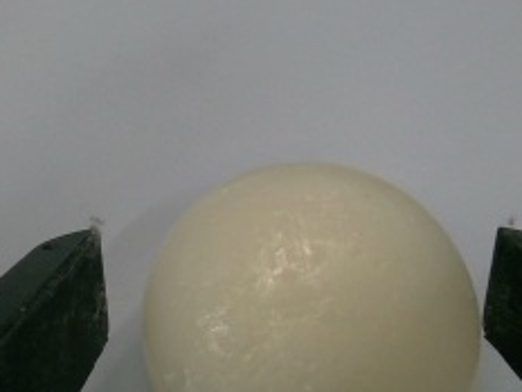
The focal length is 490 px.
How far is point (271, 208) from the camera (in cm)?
9.6
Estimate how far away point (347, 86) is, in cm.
15.7
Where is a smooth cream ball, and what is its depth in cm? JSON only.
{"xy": [313, 332], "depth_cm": 8.6}
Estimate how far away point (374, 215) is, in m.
0.096
